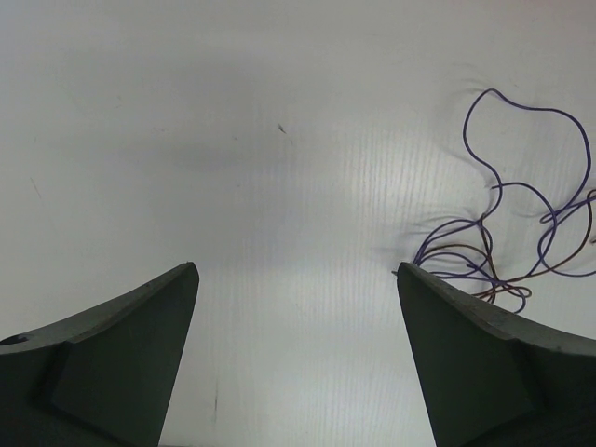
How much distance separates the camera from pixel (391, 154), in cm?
about 25.6 cm

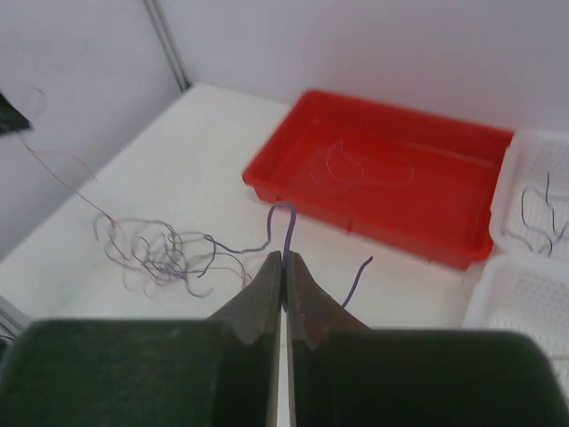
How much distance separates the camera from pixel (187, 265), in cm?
about 67.3 cm

